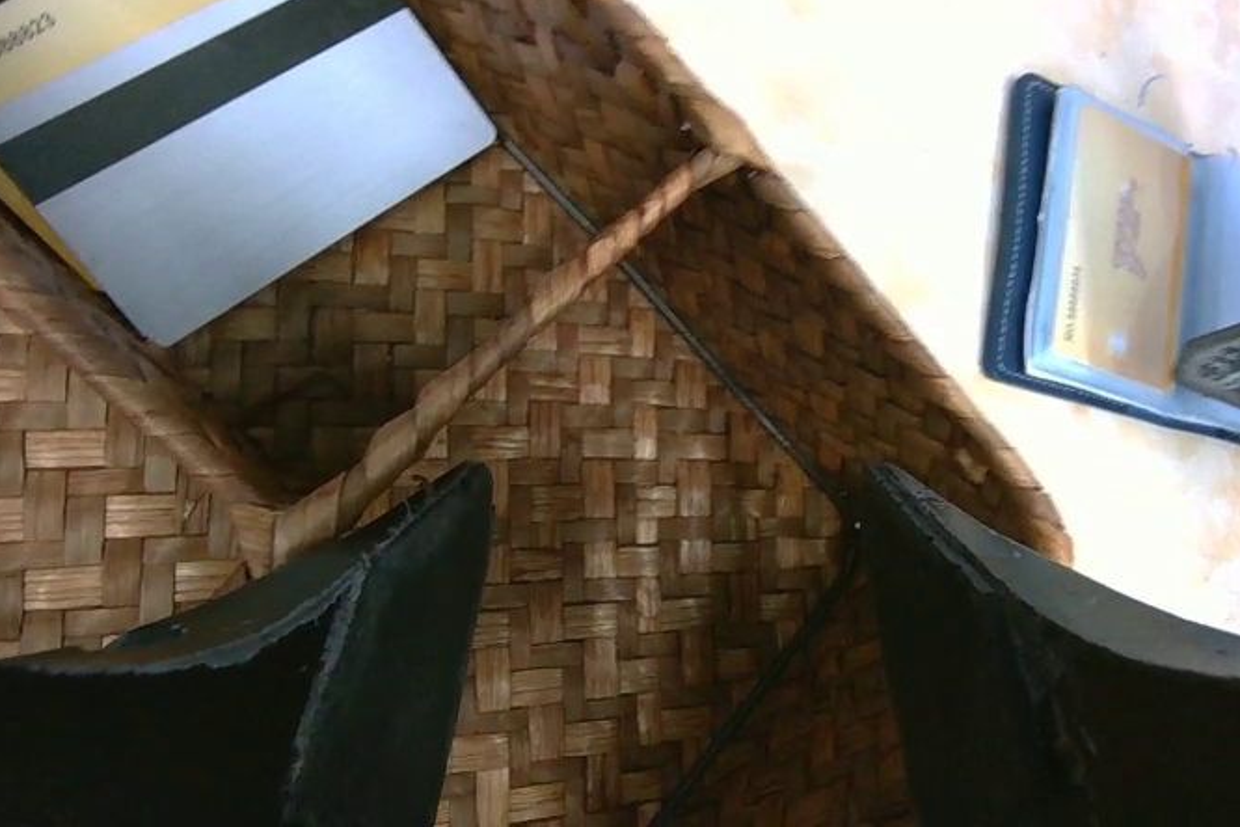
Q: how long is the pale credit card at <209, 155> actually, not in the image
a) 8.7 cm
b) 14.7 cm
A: a
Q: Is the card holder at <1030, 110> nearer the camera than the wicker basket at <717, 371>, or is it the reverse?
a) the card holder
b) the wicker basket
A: b
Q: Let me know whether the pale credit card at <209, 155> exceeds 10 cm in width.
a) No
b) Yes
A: a
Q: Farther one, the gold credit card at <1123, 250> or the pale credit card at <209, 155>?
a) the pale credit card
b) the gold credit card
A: b
